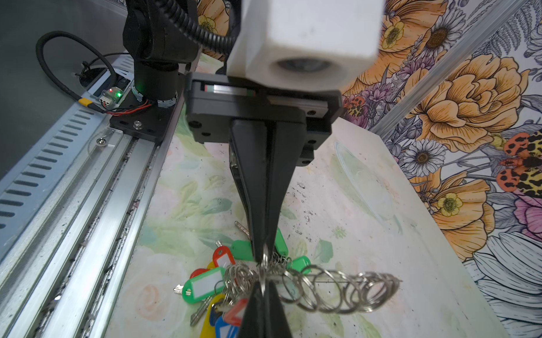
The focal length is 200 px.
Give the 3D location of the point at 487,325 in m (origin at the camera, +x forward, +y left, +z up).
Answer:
(0.398, -0.436, -0.295)

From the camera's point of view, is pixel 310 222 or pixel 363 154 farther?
pixel 363 154

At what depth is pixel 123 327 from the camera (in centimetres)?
15.9

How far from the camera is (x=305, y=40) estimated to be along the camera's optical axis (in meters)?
0.048

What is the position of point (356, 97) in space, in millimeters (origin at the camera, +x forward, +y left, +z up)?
(749, -311, 242)

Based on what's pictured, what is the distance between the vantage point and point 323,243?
12.83 inches

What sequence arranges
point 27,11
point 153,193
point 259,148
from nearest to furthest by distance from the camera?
point 259,148 < point 153,193 < point 27,11

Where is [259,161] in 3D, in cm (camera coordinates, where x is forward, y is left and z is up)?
(11.4, 0.7, 0.4)

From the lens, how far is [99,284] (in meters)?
0.172

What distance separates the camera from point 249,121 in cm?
11.4

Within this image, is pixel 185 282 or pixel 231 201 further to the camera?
pixel 231 201

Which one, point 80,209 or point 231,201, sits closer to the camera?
point 80,209

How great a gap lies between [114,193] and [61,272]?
0.085 metres

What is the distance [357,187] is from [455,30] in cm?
56.5

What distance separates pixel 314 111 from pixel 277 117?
0.035m

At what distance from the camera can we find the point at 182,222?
239mm

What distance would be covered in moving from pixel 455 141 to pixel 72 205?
2.912 feet

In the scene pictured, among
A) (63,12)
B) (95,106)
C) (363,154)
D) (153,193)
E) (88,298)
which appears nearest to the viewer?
(88,298)

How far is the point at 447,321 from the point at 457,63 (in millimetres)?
713

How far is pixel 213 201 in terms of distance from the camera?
27.7cm

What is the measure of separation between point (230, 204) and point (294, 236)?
4.35 inches

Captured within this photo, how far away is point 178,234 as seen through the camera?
229 mm

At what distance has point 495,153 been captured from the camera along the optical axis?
0.540 meters
